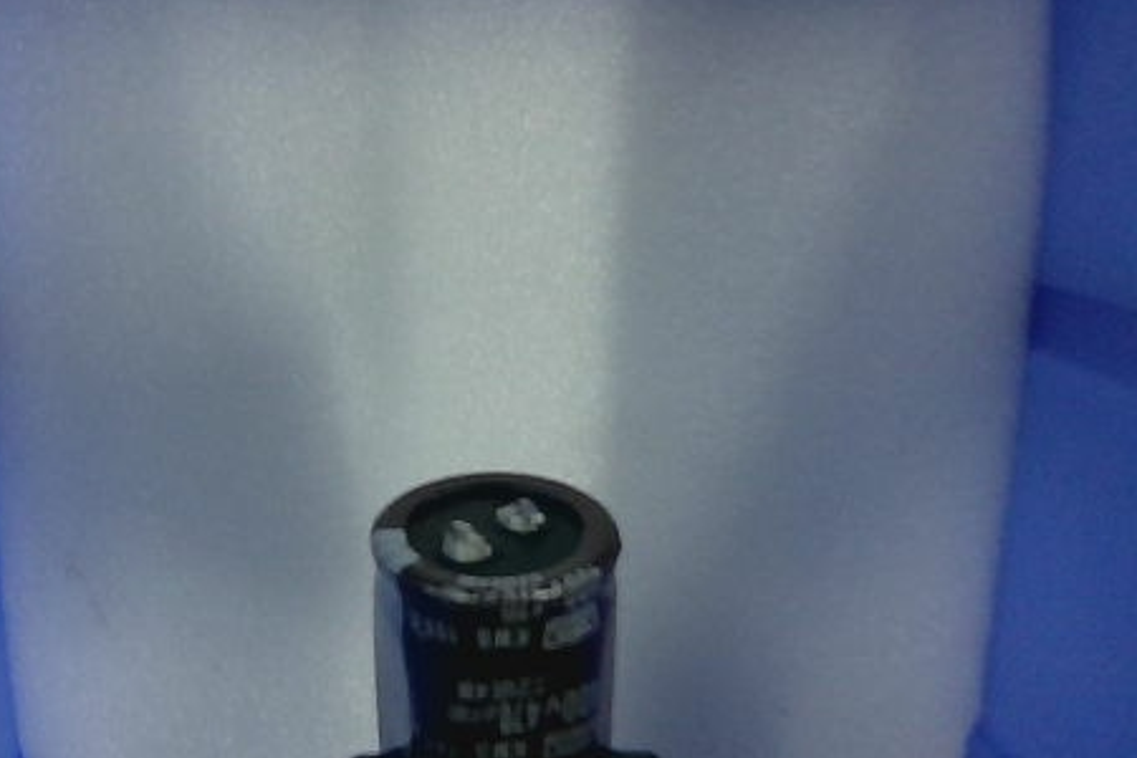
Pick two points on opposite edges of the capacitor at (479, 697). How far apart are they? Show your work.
Real size ≈ 2.9 cm
Edges: (380, 697), (610, 697)
Apparent size = 610 − 380 = 230 px
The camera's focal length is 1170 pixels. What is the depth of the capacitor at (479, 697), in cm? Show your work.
Distance from the camera = focal length × real size / apparent size = 1170 × 2.9 / 230 = 14.8 cm
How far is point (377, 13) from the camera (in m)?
0.215
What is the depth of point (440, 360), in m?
0.231
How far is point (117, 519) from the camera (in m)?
0.234
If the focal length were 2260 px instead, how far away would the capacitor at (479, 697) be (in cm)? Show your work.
Distance from the camera = focal length × real size / apparent size = 2260 × 2.9 / 230 = 28.5 cm
